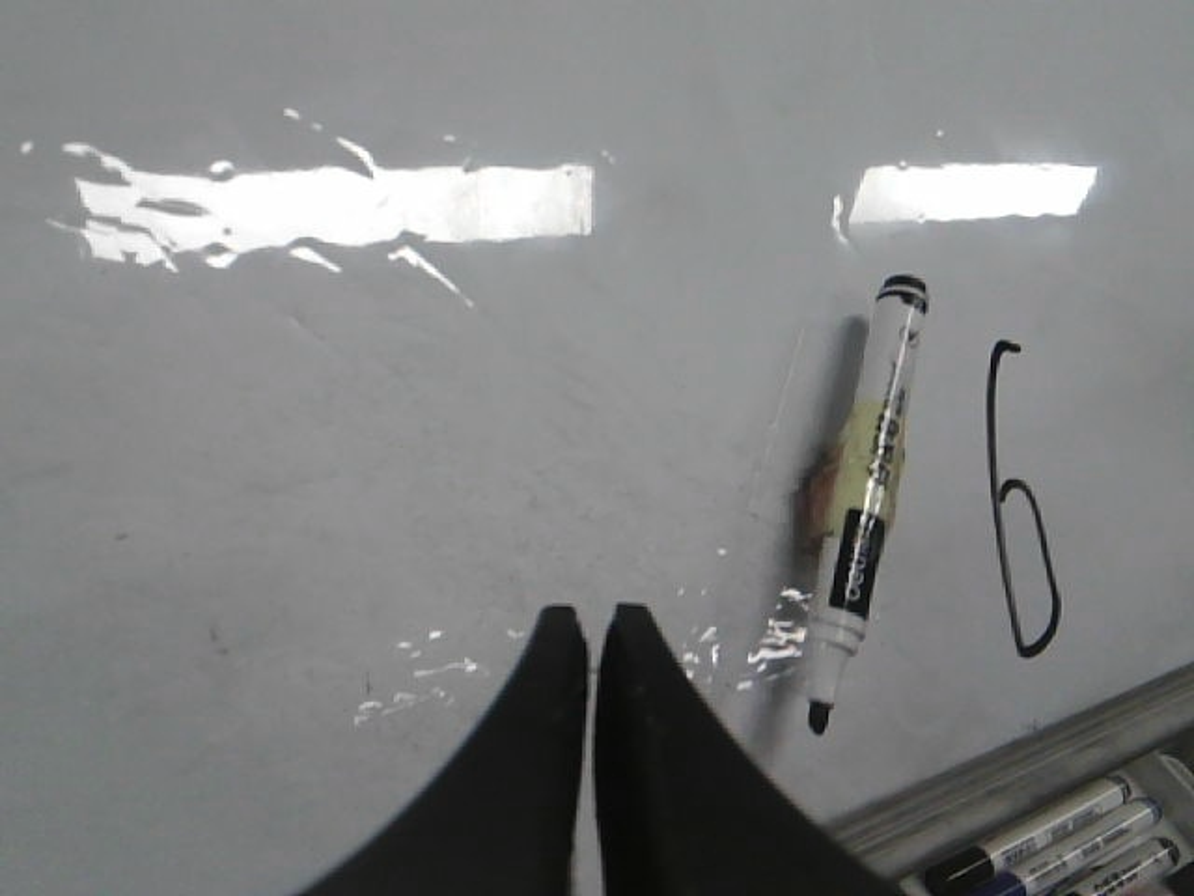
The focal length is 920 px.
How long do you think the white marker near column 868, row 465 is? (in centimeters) I'd guess 14.2 centimeters.
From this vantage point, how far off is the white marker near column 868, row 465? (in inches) I'd estimate 10.6 inches.
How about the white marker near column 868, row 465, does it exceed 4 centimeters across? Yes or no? no
